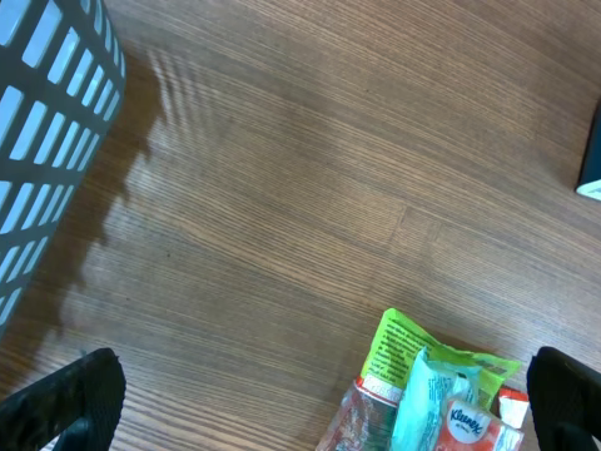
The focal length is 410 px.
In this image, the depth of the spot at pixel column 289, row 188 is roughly 33.9 cm.
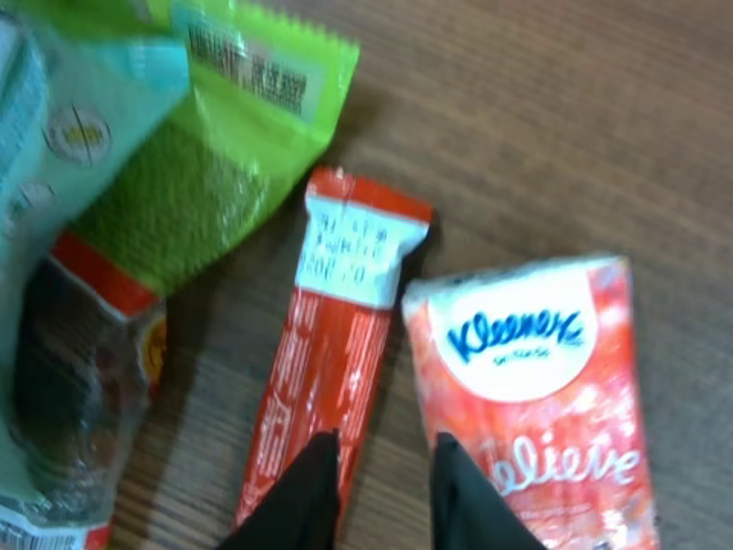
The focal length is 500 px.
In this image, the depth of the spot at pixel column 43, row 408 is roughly 12.9 cm.
